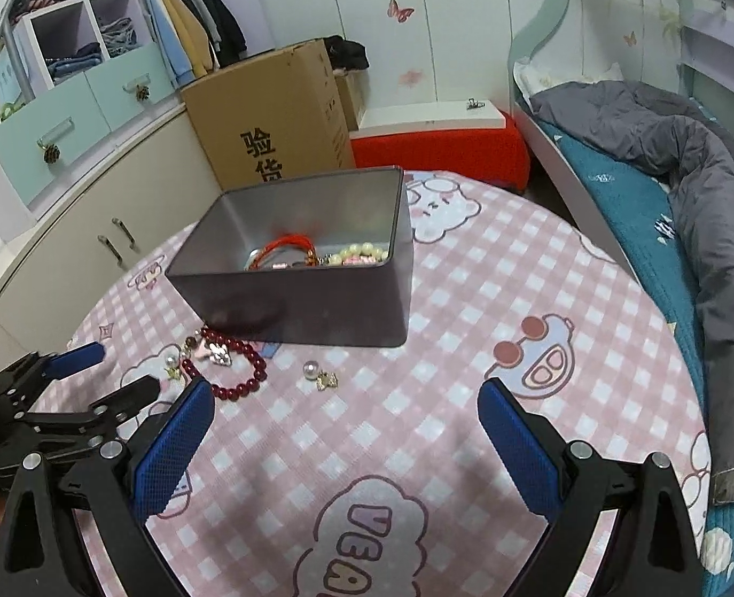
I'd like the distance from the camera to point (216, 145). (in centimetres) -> About 96.2 cm.
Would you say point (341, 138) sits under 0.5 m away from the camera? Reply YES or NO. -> NO.
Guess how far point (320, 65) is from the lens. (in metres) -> About 0.900 m.
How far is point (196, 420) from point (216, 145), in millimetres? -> About 1136 mm.
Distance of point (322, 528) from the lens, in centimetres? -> About 13.3 cm.
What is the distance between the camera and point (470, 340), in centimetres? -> About 19.0 cm.
